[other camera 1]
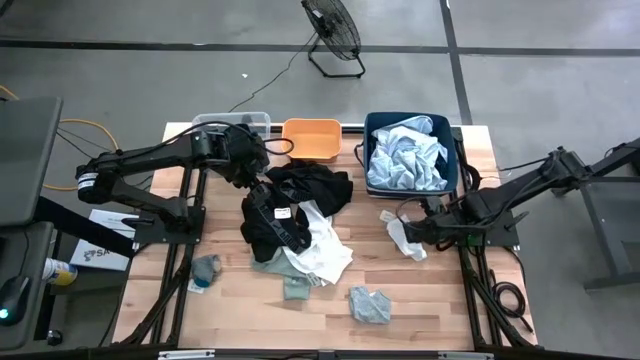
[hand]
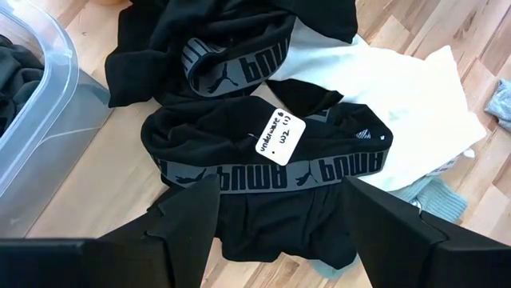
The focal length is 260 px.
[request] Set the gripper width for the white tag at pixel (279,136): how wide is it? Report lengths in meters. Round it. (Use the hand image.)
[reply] 0.04 m
